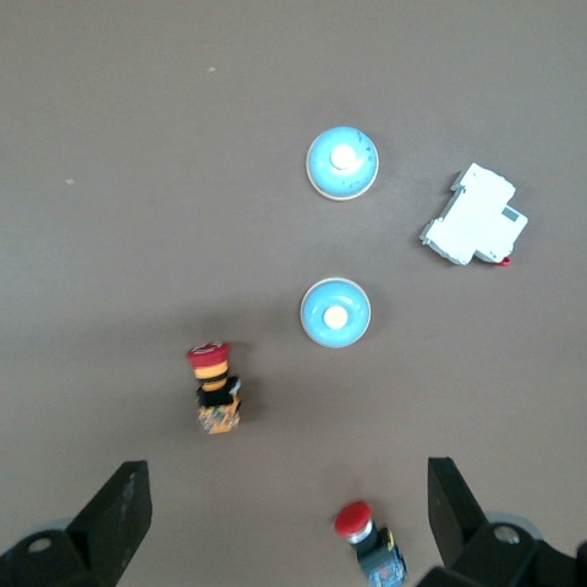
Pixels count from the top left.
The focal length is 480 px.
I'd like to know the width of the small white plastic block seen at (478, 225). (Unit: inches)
2.5 in
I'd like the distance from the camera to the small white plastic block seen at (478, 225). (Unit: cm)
39.8 cm
